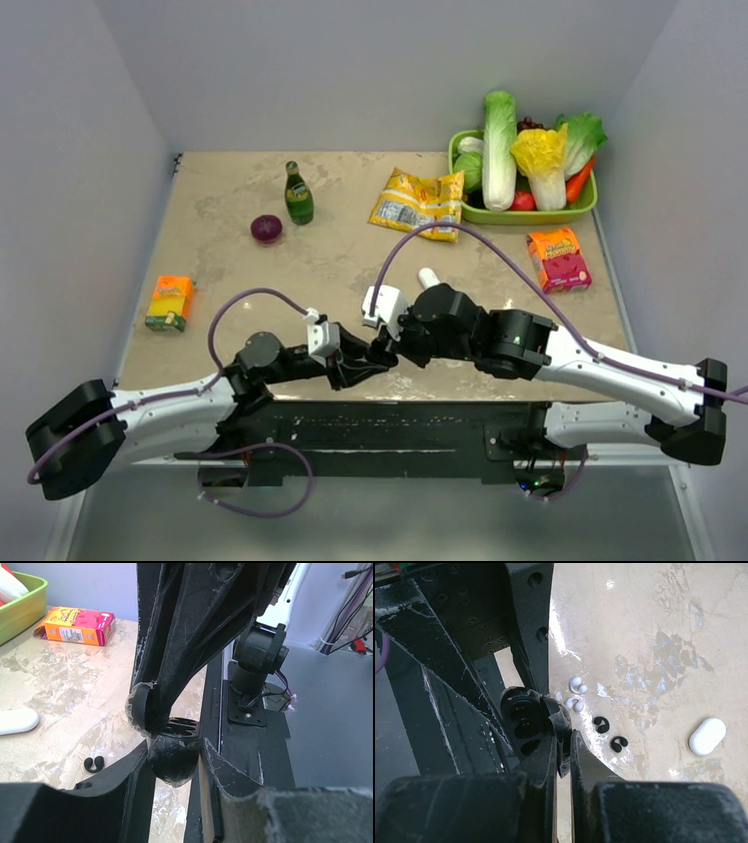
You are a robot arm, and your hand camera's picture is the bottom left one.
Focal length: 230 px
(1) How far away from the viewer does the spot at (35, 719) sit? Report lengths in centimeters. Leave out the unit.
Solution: 34.1
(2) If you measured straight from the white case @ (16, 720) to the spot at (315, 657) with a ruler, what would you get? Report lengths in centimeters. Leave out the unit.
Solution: 69.3
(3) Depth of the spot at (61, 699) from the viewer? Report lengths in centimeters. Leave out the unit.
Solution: 39.9
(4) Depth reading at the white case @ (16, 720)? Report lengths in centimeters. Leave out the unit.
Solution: 32.8
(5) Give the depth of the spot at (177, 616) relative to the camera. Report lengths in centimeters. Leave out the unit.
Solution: 9.4
